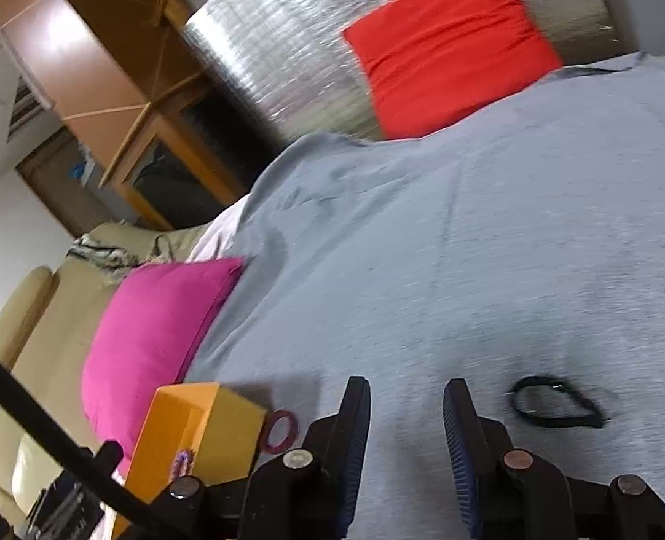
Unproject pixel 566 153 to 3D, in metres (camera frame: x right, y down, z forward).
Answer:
(0.244, -0.130, 0.334)

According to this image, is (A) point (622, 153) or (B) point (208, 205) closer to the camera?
(A) point (622, 153)

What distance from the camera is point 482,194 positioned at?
1.261 ft

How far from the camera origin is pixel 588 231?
0.249 metres

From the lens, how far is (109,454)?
225 mm

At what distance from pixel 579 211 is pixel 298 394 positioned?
31.8 cm

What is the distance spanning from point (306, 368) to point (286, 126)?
0.895 metres

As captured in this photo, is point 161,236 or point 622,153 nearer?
point 622,153

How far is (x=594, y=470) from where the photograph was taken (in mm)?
141

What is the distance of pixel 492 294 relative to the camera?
0.914ft

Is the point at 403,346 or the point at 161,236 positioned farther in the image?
the point at 161,236

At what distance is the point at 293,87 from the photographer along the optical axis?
989 mm

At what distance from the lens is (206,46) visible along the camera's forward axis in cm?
93.5

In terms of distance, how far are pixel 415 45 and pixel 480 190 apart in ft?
1.659

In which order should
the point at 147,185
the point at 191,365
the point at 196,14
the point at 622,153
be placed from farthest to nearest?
1. the point at 147,185
2. the point at 196,14
3. the point at 191,365
4. the point at 622,153

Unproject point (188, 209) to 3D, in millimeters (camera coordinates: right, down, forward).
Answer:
(-464, -194, 1138)

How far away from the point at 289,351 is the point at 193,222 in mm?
884

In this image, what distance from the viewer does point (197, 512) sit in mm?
62

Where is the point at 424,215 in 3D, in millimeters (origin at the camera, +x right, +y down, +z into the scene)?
(108, -64, 431)

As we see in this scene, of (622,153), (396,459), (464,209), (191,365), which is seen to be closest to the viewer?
(396,459)

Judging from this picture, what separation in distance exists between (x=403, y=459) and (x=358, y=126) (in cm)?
97.9

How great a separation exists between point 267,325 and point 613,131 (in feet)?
1.629

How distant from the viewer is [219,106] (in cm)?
105.1
